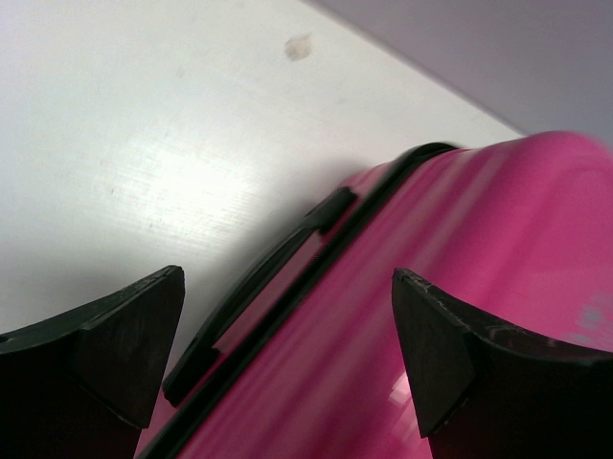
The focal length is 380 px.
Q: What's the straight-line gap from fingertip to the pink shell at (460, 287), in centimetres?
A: 8.6 centimetres
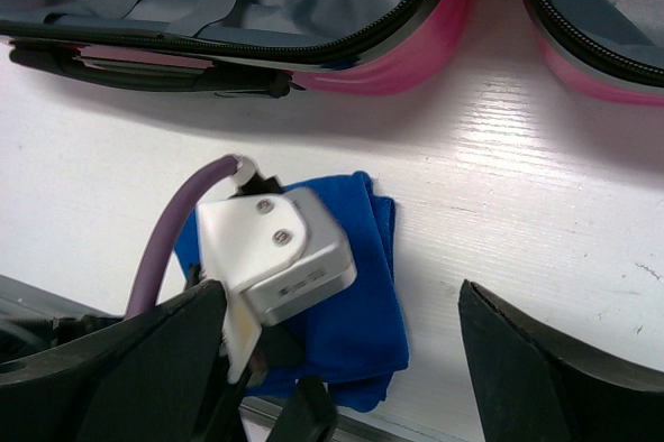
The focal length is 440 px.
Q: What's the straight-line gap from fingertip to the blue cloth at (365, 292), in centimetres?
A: 13.8 centimetres
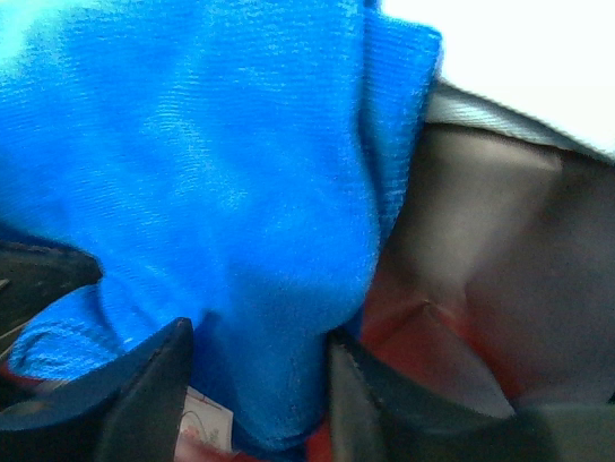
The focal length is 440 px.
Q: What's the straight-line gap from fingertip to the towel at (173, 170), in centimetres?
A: 5.7 centimetres
